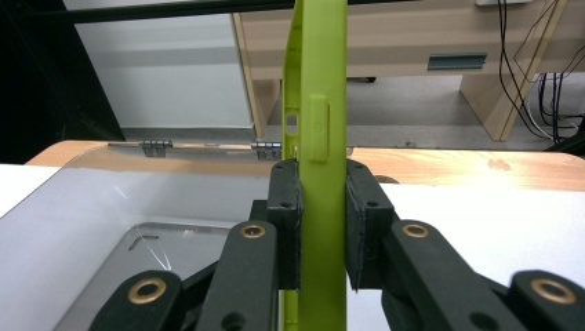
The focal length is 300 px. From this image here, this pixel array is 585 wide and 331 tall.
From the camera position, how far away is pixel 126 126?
5.402ft

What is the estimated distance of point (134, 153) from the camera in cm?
26.3

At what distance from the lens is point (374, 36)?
120.6 cm

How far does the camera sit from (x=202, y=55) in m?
1.333

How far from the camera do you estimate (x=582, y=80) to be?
163.3cm

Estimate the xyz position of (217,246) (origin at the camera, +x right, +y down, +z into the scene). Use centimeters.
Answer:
(-7.1, 7.8, 28.8)

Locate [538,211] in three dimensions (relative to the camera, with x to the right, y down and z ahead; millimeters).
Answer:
(238, 45, 286)

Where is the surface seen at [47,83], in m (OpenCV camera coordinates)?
(-0.962, -0.322, 1.173)

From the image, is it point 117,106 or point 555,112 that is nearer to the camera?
point 555,112

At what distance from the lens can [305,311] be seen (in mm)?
87

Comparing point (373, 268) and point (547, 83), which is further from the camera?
point (547, 83)

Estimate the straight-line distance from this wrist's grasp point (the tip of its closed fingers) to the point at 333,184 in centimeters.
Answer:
2.3

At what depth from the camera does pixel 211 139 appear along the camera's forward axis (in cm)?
162.1

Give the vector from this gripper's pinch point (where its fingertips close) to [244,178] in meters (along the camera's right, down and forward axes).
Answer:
(-0.050, 0.005, 0.151)

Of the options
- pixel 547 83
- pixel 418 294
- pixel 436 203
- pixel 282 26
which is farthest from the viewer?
pixel 547 83

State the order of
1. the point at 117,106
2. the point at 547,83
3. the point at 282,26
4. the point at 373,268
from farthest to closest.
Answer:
the point at 117,106 → the point at 547,83 → the point at 282,26 → the point at 373,268

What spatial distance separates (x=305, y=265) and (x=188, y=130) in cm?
163.2

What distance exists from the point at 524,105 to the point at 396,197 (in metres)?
1.457

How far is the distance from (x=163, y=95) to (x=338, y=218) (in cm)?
158.5

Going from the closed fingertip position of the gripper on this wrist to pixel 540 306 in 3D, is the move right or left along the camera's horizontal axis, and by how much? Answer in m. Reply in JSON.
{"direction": "right", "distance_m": 0.033}

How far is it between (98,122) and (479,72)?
1680 mm

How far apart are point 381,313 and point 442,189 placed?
16.0 cm

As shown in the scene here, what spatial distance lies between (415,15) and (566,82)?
1.150m

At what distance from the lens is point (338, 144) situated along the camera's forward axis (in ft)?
0.290

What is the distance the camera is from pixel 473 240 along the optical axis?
0.875 feet

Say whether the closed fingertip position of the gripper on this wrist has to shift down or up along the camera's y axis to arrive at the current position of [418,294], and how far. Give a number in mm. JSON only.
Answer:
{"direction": "down", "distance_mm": 18}
